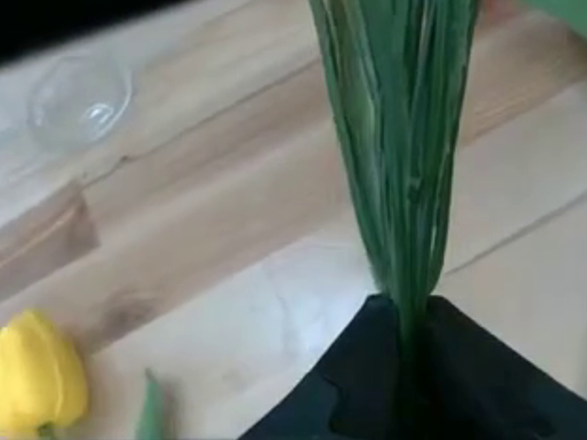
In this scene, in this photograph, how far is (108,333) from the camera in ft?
0.845

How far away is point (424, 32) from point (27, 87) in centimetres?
28.1

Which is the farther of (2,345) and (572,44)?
(572,44)

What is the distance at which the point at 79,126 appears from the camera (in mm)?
306

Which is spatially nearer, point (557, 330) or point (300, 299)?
point (557, 330)

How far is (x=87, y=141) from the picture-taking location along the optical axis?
30.1 centimetres

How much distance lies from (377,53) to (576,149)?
6.91 inches

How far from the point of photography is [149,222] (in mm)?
274

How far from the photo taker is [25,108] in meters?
0.320

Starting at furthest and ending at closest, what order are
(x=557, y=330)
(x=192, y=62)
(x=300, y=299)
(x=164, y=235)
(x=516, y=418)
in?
1. (x=192, y=62)
2. (x=164, y=235)
3. (x=300, y=299)
4. (x=557, y=330)
5. (x=516, y=418)

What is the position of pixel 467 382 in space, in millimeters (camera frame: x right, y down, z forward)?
(21, 19, 71)

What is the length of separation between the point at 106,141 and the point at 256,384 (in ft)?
0.459

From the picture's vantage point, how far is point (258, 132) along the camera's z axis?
28.0 centimetres

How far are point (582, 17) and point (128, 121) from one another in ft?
0.686

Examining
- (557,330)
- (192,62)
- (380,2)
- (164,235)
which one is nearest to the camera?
(380,2)

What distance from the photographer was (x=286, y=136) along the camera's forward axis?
0.275 metres

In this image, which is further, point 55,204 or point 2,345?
point 55,204

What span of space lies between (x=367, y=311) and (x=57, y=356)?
0.175 m

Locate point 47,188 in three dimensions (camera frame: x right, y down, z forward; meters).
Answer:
(-0.113, -0.014, 0.296)

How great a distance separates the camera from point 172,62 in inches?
12.19

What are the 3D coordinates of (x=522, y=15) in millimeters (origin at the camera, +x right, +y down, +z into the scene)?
(105, -94, 271)

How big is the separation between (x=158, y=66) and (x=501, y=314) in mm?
203

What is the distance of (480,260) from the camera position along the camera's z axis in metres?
0.231
